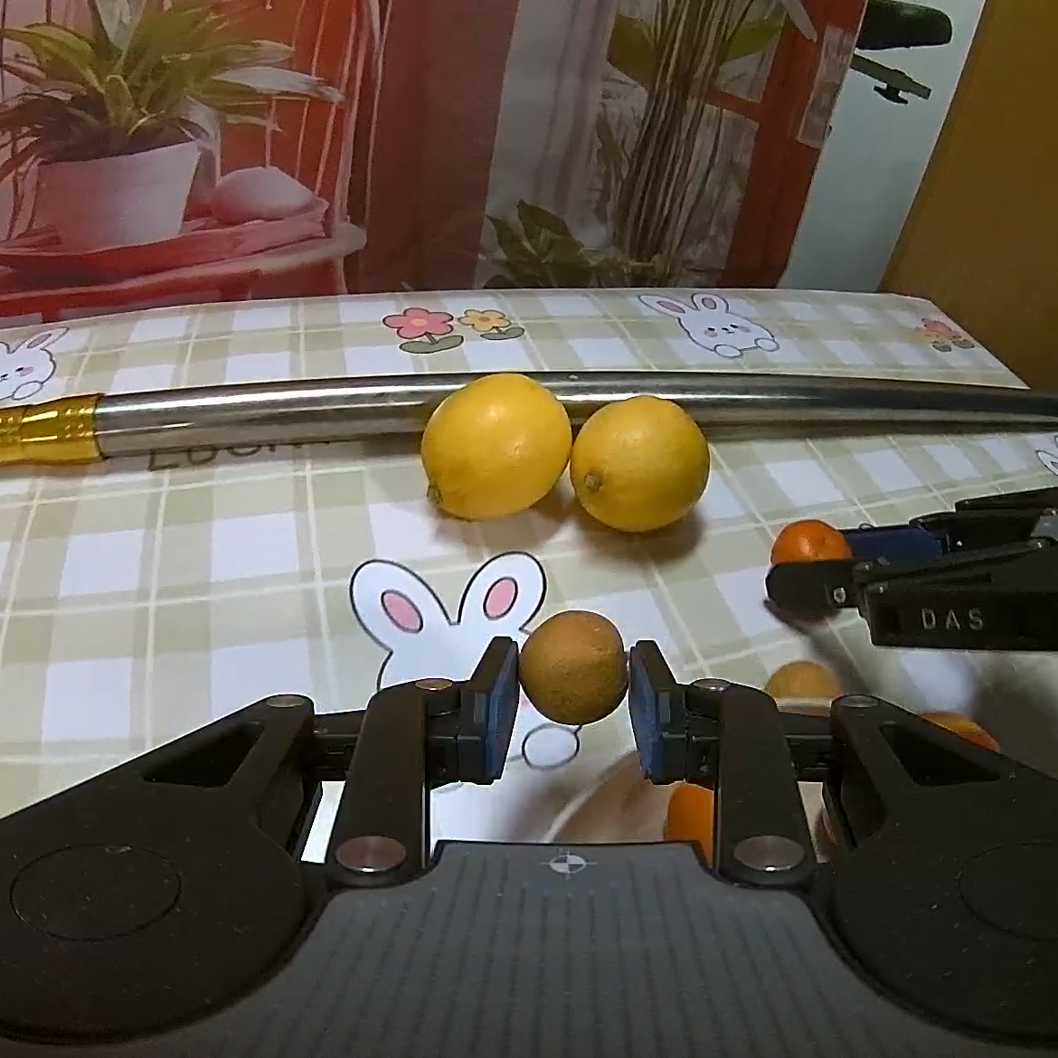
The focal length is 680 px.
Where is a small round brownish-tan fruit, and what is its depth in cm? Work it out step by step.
Location: (574, 664)
Endpoints: (566, 611), (578, 724)
Size in pixels = sqrt((578 - 566)^2 + (724 - 611)^2) = 114 px
True size ≈ 2.5 cm
Depth = focal length * true size / size in pixels = 680 * 2.5 / 114 = 14.9 cm
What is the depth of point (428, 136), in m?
0.517
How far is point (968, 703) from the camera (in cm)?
24.8
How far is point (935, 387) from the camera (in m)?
0.396
